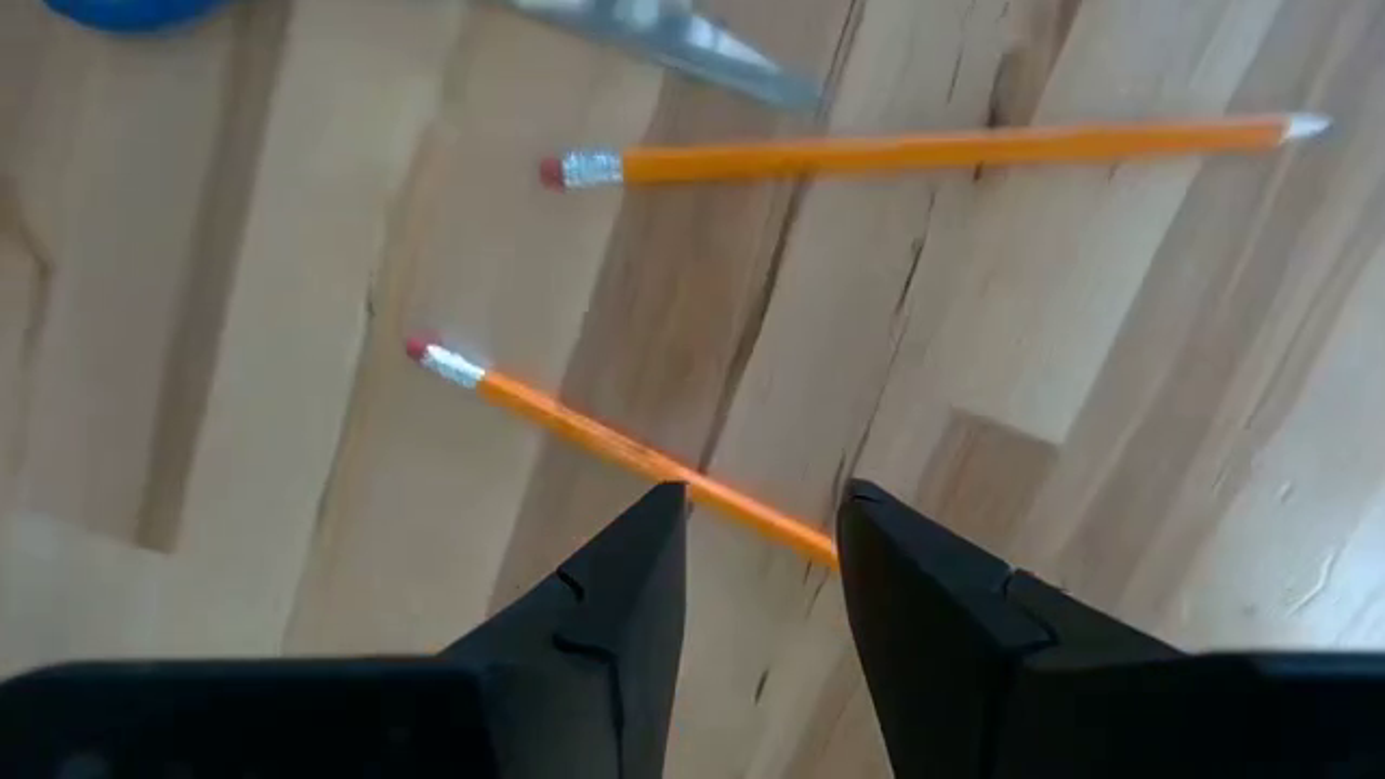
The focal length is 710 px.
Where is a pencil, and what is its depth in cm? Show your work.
Location: (585, 169)
Endpoints: (539, 171), (1321, 130)
Apparent size = √((1321 − 539)² + (171 − 130)²) = 783 px
Actual size ≈ 19.1 cm
Depth = focal length × actual size / apparent size = 710 × 19.1 / 783 = 17.3 cm
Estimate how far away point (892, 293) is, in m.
0.179
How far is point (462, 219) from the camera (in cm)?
17.4
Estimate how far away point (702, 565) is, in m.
0.194
